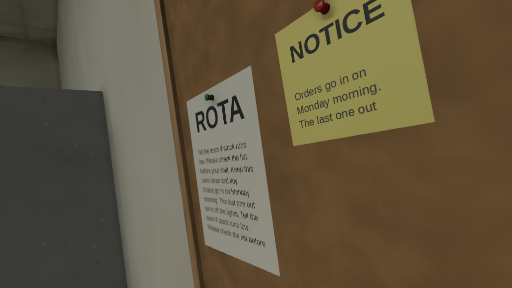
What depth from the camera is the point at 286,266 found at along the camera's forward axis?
222 millimetres

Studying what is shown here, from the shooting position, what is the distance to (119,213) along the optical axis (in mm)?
844

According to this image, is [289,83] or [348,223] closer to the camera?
[348,223]

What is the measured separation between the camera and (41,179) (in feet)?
2.394

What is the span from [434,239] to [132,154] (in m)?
0.681

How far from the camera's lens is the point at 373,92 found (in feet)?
0.491

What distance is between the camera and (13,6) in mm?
1928

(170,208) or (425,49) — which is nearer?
(425,49)

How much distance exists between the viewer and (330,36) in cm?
16.8

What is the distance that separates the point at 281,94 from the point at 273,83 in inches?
0.57

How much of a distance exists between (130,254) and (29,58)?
276.1 cm

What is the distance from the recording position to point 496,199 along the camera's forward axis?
0.113 meters

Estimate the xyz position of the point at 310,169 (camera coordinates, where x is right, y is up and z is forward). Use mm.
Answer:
(45, -21, 192)

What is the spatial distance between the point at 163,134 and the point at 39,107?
0.593 m

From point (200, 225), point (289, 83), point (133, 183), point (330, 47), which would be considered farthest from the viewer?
point (133, 183)

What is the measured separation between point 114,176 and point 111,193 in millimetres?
61

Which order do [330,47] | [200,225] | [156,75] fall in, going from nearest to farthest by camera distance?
[330,47] < [200,225] < [156,75]

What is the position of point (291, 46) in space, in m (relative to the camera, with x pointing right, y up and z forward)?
(0.030, 0.081, 0.194)

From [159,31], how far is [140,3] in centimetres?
19.4

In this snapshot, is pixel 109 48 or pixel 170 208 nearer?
pixel 170 208

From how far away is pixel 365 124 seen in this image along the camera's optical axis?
15.5cm

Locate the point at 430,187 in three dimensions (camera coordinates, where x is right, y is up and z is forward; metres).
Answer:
(0.099, -0.025, 0.132)

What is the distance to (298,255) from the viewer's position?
8.24 inches
